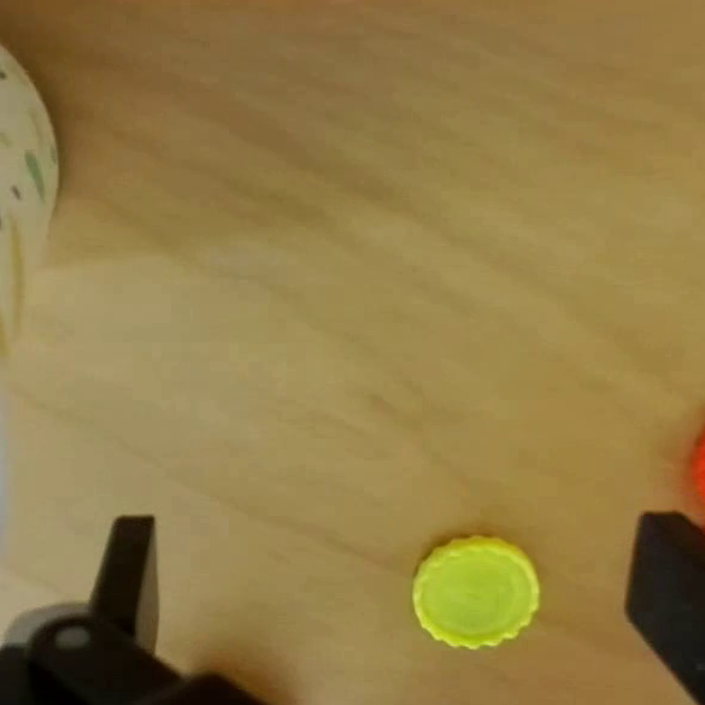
- nearer to lens (the patterned paper cup / the yellow chip): The patterned paper cup
- breadth of the yellow chip: 3.2cm
